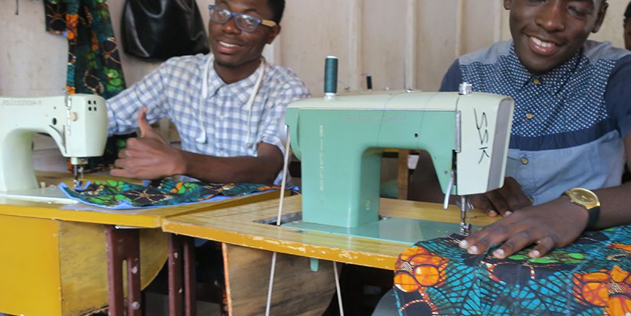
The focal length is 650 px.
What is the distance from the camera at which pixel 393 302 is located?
1400 mm

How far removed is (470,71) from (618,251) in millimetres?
875

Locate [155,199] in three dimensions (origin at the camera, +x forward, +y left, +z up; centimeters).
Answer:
(171, 41, -11)

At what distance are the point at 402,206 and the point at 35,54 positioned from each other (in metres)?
1.66

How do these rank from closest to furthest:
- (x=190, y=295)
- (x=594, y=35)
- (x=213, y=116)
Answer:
(x=190, y=295), (x=213, y=116), (x=594, y=35)

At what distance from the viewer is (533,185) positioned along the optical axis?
1.67m

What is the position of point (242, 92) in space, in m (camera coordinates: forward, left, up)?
(2.35, 0.26, 0.24)

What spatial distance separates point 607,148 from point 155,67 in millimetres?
2045

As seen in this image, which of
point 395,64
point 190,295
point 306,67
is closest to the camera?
point 190,295

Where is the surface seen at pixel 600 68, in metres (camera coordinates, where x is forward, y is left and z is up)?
(1.61, -0.72, 0.23)

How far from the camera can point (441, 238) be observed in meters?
1.16

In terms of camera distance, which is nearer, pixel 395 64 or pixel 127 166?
pixel 127 166

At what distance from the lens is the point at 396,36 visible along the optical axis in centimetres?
466

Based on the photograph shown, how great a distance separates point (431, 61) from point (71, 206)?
3872mm

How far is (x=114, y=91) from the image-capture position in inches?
103

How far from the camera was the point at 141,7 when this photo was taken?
2.75 m

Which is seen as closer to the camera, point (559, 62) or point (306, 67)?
point (559, 62)

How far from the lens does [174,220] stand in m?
1.51

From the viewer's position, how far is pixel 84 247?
165 centimetres

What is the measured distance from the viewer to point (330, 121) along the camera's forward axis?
1.43 m

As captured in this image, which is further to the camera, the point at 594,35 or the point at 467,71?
the point at 594,35

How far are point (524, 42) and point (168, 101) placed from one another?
1.36 metres

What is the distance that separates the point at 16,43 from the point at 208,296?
3.93ft
